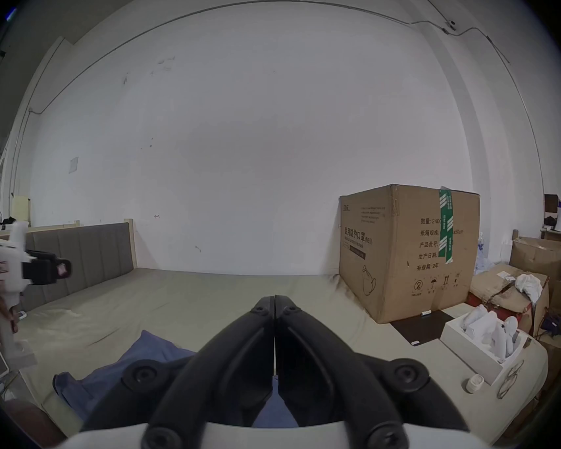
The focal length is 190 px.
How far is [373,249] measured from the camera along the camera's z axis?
27.01 inches

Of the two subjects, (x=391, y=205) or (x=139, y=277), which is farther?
(x=139, y=277)

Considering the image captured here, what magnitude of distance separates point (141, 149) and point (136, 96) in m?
0.615

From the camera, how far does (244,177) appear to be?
113.9cm

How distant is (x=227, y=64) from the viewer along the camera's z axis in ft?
3.536

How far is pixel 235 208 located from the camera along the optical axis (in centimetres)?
115.2

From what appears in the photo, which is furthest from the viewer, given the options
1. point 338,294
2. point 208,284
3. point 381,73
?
point 381,73

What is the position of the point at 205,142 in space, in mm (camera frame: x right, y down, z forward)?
(-509, -560, 1122)

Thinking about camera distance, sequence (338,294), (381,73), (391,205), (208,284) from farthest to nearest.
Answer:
1. (381,73)
2. (208,284)
3. (338,294)
4. (391,205)

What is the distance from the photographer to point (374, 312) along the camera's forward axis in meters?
0.613

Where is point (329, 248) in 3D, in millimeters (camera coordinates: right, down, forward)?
(315, 153, 1167)

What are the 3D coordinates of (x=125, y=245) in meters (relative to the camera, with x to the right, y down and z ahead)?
(-1.136, 0.163, 1.060)

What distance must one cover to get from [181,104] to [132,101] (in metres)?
0.616

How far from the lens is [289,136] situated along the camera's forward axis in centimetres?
111.9

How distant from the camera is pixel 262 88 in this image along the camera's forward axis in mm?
1095

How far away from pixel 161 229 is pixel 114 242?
367 mm

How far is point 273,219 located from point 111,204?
1.396m

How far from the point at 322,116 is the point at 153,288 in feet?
4.884

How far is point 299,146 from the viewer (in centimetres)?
112.4

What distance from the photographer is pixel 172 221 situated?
1.158 meters

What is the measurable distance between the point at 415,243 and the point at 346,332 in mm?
384

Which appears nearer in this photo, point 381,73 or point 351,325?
point 351,325
